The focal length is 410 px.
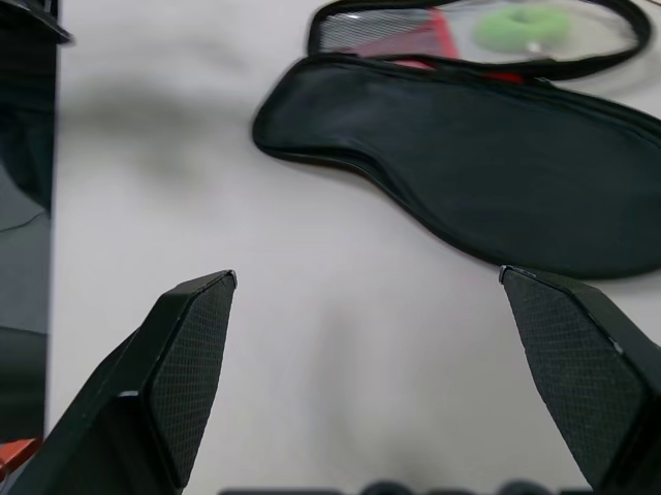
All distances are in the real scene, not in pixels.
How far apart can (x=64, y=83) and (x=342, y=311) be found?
30.9cm

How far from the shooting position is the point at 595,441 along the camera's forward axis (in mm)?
68

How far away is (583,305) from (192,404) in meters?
0.07

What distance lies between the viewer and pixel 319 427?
0.520 feet

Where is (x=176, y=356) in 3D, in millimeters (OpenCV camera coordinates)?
(-25, 18, 67)

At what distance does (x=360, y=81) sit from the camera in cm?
29.9

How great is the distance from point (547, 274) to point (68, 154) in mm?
298

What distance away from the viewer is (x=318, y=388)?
168 millimetres

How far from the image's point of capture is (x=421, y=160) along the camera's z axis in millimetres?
246

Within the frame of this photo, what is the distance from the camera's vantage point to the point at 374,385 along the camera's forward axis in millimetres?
169

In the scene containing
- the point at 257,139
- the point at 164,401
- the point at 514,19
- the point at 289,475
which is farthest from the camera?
the point at 514,19

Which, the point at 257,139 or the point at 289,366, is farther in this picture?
the point at 257,139

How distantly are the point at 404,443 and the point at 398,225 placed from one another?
11.3 centimetres

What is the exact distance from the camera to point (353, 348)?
0.18 metres

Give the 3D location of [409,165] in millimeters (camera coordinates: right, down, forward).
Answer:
(50, -49, 243)

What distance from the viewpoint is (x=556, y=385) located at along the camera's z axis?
80 mm

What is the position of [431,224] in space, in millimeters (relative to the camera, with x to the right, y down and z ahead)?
(55, -12, 215)

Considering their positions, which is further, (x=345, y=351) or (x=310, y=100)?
(x=310, y=100)

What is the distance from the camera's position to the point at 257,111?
0.29m

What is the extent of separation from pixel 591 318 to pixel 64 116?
1.155ft

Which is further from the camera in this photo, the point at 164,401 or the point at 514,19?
the point at 514,19

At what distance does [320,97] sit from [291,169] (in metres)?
0.07

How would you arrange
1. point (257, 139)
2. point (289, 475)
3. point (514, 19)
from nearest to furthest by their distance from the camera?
point (289, 475)
point (257, 139)
point (514, 19)
